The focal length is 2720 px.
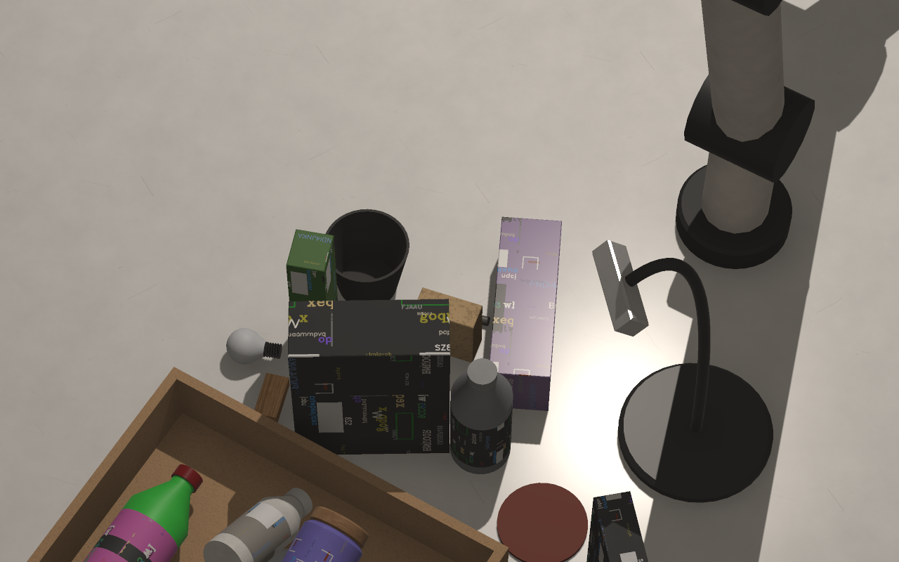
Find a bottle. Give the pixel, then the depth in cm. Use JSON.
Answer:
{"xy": [260, 530], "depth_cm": 269.7}

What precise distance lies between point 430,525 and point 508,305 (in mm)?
261

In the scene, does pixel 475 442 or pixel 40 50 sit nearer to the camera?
pixel 475 442

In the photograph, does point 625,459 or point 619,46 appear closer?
point 625,459

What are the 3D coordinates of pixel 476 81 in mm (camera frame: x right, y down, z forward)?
(31, -227, 3092)

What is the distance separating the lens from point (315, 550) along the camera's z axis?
8.697 ft

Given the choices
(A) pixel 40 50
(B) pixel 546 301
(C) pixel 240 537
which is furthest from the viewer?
(A) pixel 40 50

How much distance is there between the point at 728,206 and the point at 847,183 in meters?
0.19

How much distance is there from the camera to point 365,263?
295.8 cm

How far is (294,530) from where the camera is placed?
107.48 inches

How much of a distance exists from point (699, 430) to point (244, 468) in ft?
1.56

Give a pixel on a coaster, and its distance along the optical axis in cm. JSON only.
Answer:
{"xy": [542, 523], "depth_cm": 279.4}

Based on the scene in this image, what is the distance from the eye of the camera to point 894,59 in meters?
3.11

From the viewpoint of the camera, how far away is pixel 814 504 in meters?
2.81

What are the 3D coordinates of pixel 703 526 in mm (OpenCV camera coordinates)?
(261, 252, 2797)

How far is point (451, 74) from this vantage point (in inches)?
121.94

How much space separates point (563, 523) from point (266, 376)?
0.35 m

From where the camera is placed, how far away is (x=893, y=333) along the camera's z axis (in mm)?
2919

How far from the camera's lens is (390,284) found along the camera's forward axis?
9.494 ft
